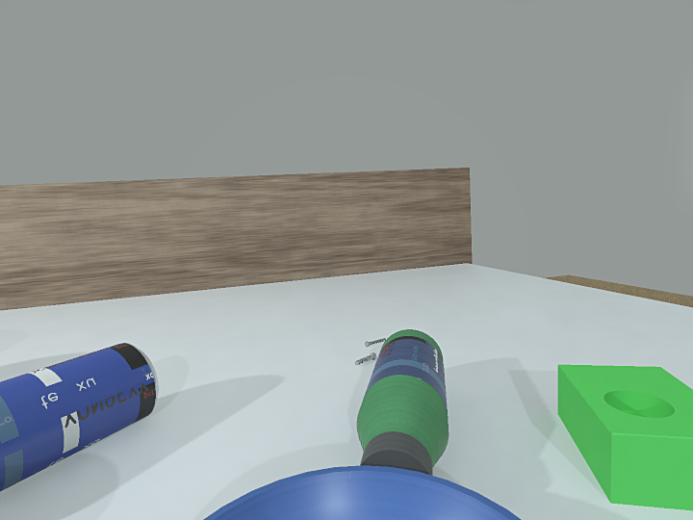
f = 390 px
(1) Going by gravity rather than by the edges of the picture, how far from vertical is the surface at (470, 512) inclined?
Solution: 25 deg.
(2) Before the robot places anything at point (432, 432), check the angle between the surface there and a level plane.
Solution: 65 deg.
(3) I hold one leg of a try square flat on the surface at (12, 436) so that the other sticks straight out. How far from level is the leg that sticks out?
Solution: 15 deg.
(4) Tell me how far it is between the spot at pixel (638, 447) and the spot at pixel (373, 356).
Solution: 20.8 cm.
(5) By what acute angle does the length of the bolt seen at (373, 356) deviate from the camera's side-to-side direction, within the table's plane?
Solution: 41 deg.
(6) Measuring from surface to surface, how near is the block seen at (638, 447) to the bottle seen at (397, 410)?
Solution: 6.6 cm.
